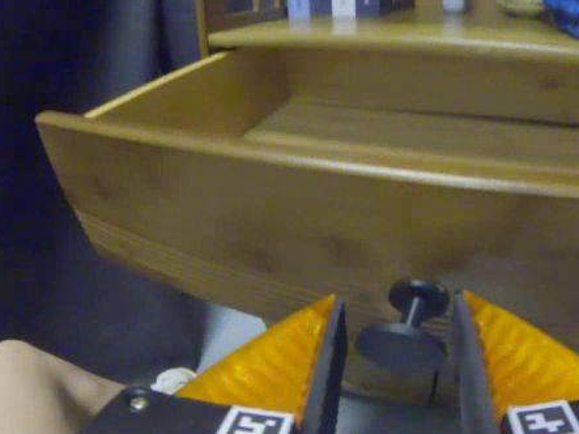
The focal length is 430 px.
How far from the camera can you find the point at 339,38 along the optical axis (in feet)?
1.131

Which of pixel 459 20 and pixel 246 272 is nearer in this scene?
pixel 246 272

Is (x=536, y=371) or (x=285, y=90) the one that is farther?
(x=285, y=90)

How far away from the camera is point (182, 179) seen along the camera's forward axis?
7.01 inches

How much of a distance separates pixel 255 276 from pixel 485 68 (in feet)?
1.059

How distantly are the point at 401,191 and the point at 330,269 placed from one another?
5.8 cm

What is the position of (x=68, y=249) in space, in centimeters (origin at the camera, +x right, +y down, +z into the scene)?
(-39.6, 8.2, 69.0)

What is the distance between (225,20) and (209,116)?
0.469 feet

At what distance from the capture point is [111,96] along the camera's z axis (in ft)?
2.244

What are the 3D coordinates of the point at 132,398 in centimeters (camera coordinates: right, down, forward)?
(-3.9, 4.9, 8.7)

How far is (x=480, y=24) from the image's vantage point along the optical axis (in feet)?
1.244

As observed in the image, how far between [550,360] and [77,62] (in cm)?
74.6

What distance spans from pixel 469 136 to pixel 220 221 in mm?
292

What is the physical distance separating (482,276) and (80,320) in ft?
2.554

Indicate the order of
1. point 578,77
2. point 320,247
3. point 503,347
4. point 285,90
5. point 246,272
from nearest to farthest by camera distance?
1. point 503,347
2. point 320,247
3. point 246,272
4. point 578,77
5. point 285,90

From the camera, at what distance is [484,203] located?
0.392 feet

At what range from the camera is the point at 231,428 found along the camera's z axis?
79 millimetres

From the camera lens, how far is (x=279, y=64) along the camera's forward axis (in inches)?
18.03

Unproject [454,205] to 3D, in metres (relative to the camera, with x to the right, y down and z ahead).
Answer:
(0.050, -0.003, 0.125)

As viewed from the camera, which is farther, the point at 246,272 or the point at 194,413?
the point at 246,272

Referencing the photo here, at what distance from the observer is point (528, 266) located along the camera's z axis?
0.423 feet

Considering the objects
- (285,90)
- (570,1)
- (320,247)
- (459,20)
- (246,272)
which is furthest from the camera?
(285,90)

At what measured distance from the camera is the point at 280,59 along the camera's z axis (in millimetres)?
457
